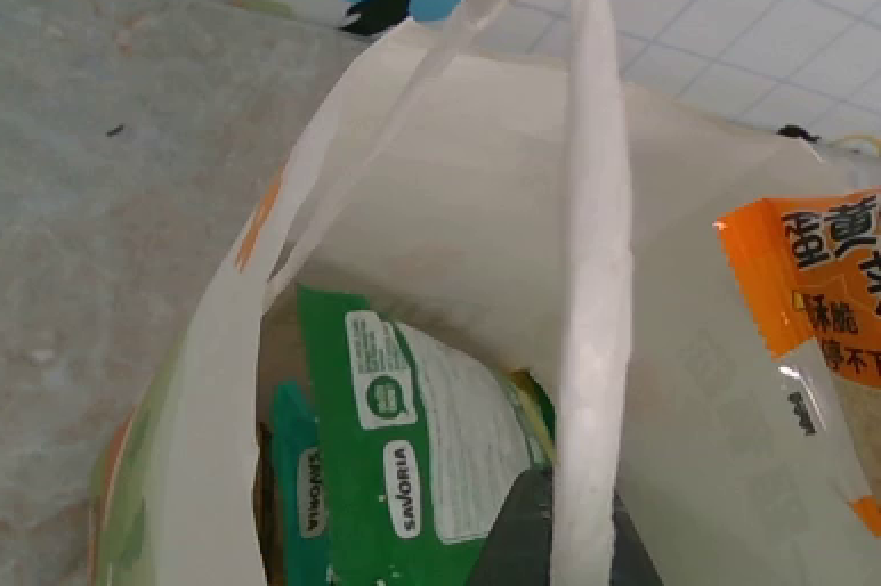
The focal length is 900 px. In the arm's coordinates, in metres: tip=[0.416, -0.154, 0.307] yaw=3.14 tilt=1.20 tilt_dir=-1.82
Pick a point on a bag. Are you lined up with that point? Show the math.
Bag: at (441, 183)
Going straight down, the gripper lands: below the picture
Offset right in the picture ≈ 0.017 m
Offset up in the picture ≈ 0.108 m
Picture right, in the arm's axes = (cos(yaw), sin(yaw)) = (cos(3.14), sin(3.14)) = (-1.000, 0.002)
Picture up, in the arm's axes = (-sin(yaw), cos(yaw)) = (-0.002, -1.000)
Move = offset right × picture right + offset up × picture up = 0.017 × (-1.000, 0.002) + 0.108 × (-0.002, -1.000) = (-0.017, -0.108) m
New position = tip + move = (0.416, -0.154) + (-0.017, -0.108) = (0.399, -0.262) m
Distance to move = √((-0.017)² + (-0.108)²) = 0.109 m
Lined up (within 0.02 m)? 0.109 ≥ 0.02, so no
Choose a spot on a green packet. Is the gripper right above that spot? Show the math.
Green packet: at (402, 454)
Going straight down, the gripper lands: below the picture
Offset right in the picture ≈ 0.026 m
Offset up in the picture ≈ 0.050 m
Picture right, in the arm's axes = (cos(yaw), sin(yaw)) = (cos(3.14), sin(3.14)) = (-1.000, 0.002)
Picture up, in the arm's axes = (-sin(yaw), cos(yaw)) = (-0.002, -1.000)
Move = offset right × picture right + offset up × picture up = 0.026 × (-1.000, 0.002) + 0.050 × (-0.002, -1.000) = (-0.026, -0.050) m
New position = tip + move = (0.416, -0.154) + (-0.026, -0.050) = (0.390, -0.204) m
Distance to move = √((-0.026)² + (-0.050)²) = 0.056 m
Lined up (within 0.02 m)? 0.056 ≥ 0.02, so no
